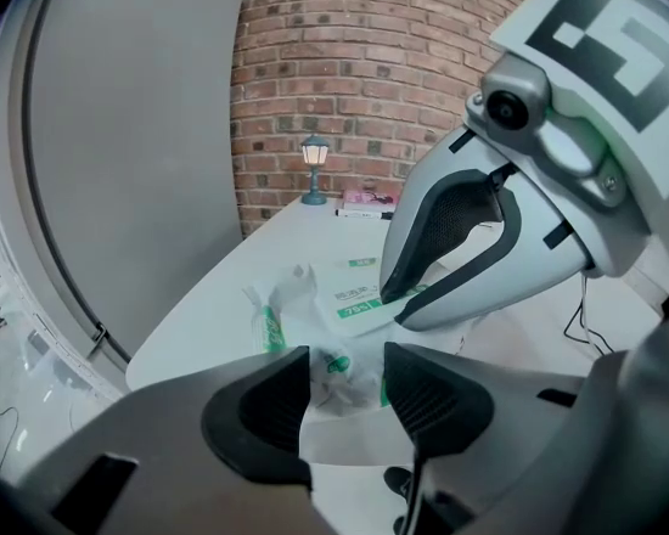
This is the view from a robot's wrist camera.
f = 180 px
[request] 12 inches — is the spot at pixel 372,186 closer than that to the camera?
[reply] No.
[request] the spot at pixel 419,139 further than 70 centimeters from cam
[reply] No.
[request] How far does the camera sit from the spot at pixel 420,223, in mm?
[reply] 93 millimeters.
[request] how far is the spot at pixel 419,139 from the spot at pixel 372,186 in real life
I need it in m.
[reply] 0.211 meters.
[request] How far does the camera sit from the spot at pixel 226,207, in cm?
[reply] 49.0 centimeters.
